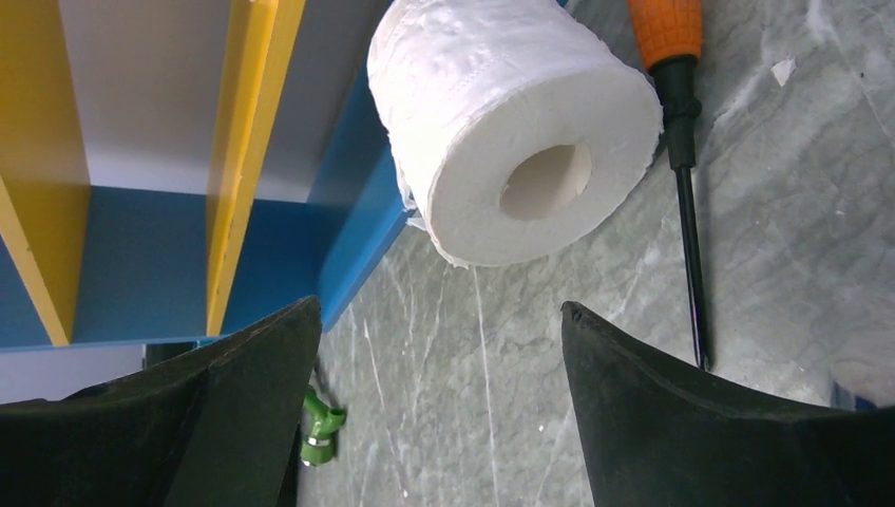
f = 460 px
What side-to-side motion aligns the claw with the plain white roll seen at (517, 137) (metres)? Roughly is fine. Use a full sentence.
The TCP must translate sideways to align with the plain white roll seen at (517, 137), by 0.03 metres to the right.
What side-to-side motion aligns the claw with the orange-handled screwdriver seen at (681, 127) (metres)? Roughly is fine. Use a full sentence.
The TCP must translate sideways to align with the orange-handled screwdriver seen at (681, 127), by 0.09 metres to the right.
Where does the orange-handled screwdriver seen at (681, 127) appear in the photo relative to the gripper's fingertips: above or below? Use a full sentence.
The orange-handled screwdriver seen at (681, 127) appears above the gripper's fingertips in the photo.
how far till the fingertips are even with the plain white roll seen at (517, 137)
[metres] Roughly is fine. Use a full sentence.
For the fingertips to be even with the plain white roll seen at (517, 137), the arm must advance 0.05 metres.
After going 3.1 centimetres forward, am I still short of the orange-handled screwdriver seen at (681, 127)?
Yes.
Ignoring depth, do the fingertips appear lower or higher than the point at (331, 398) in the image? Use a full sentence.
The fingertips are higher in the image.
